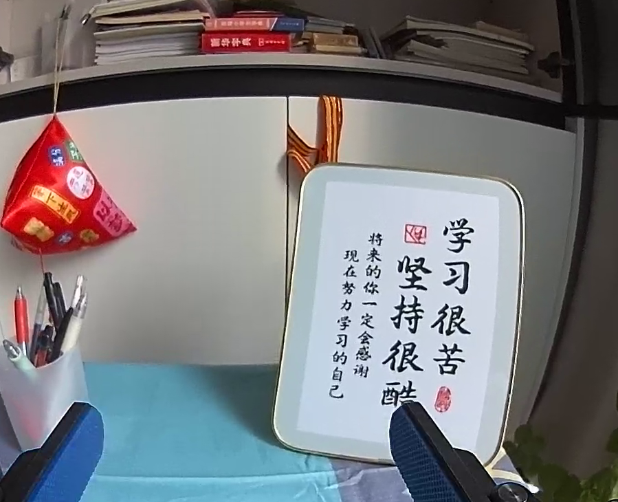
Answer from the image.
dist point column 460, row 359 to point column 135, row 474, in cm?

~27.0 centimeters

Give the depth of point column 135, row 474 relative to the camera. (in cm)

About 27.1 centimeters.

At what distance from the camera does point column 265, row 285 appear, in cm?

The depth is 64.8 centimeters.

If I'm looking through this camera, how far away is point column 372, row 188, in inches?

13.8 inches or so.

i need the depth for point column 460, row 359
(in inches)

12.3 inches.

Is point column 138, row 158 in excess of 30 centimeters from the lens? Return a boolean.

True

